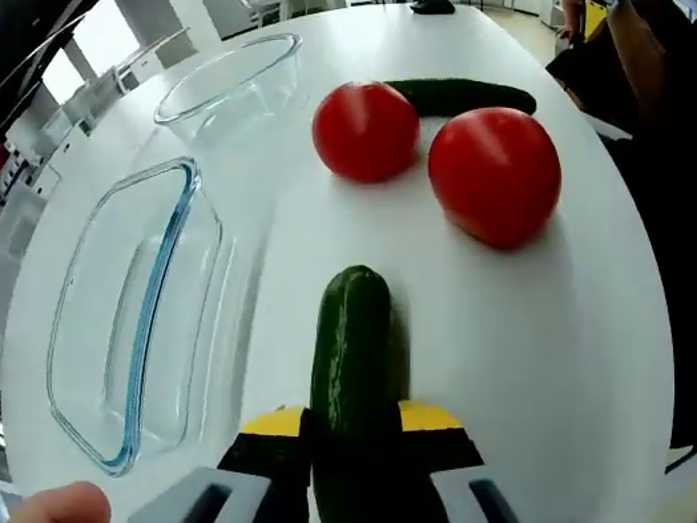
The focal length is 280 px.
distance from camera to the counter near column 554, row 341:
11.6 cm
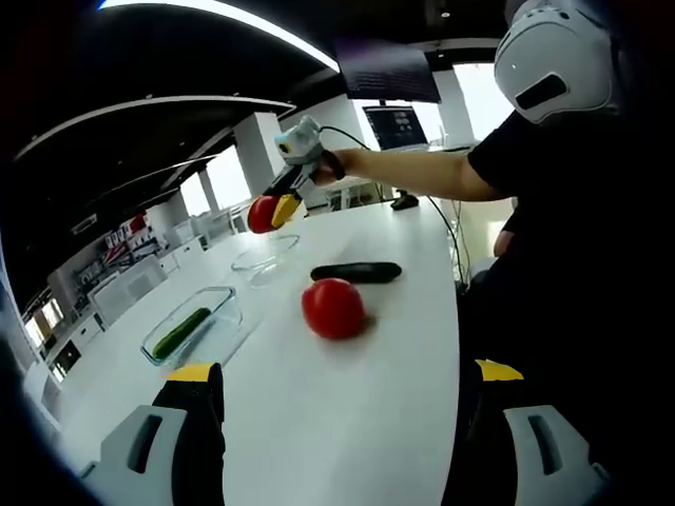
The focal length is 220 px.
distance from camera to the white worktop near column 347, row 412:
16.3 cm
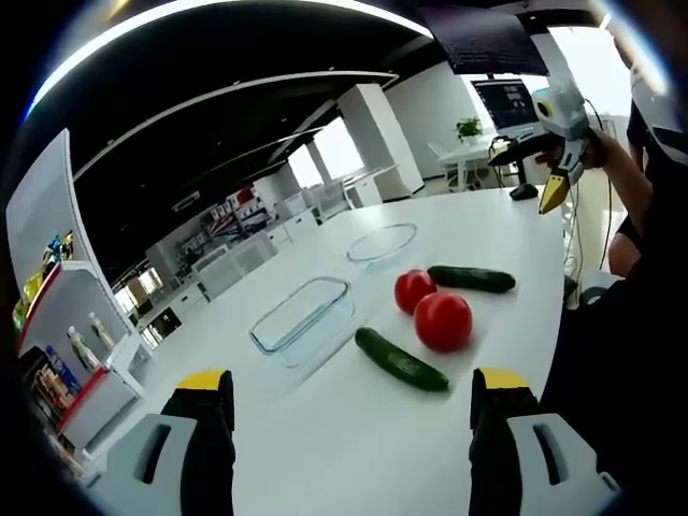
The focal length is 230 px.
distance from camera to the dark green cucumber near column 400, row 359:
23.7 cm
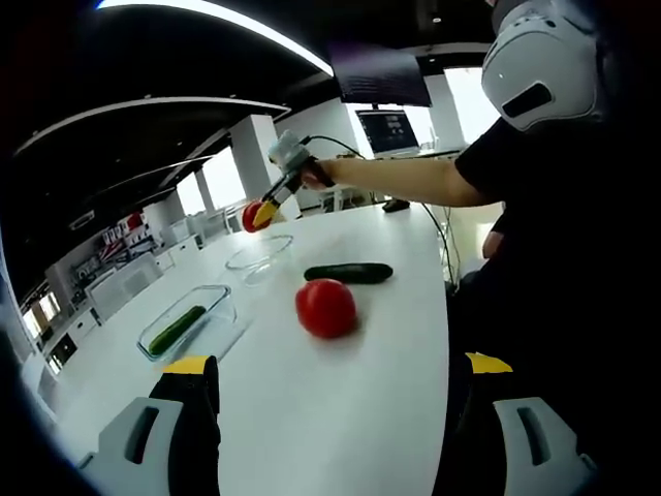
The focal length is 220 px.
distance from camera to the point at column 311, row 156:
42.2 cm
